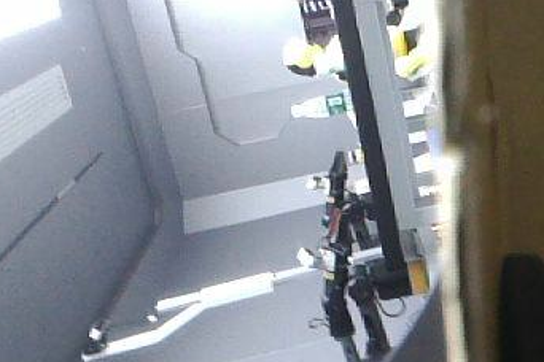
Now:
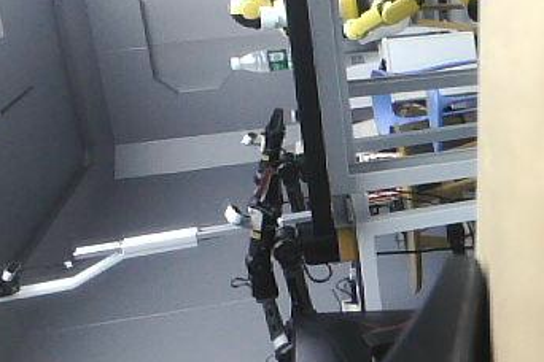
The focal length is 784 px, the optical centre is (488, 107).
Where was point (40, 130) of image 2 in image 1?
[113, 194]
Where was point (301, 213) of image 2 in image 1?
[371, 250]
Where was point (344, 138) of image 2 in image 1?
[406, 173]
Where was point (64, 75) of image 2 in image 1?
[131, 139]
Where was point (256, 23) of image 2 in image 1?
[311, 70]
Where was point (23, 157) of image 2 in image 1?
[99, 221]
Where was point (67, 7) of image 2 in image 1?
[129, 73]
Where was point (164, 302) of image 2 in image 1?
[243, 351]
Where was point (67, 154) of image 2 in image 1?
[139, 215]
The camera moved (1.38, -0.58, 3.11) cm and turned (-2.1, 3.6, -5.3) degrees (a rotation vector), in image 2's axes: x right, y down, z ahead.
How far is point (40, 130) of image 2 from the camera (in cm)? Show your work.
Same point in image 1: (113, 194)
Lens distortion: too large to triangulate
Depth: about 498.6 cm
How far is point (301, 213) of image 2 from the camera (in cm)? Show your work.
Same point in image 1: (371, 250)
Lens distortion: small
Without the rotation = (371, 250) rotated by (2.1, -3.6, 5.3) degrees = (309, 208)
Disparity in x = 309 - 301 = 8 px, too small to triangulate
Depth: about 203.5 cm
